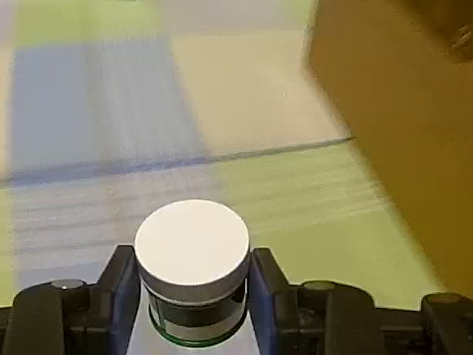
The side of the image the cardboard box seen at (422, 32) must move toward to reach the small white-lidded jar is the left.
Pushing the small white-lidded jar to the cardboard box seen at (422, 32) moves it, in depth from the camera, farther
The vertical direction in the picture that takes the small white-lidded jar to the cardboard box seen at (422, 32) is up.
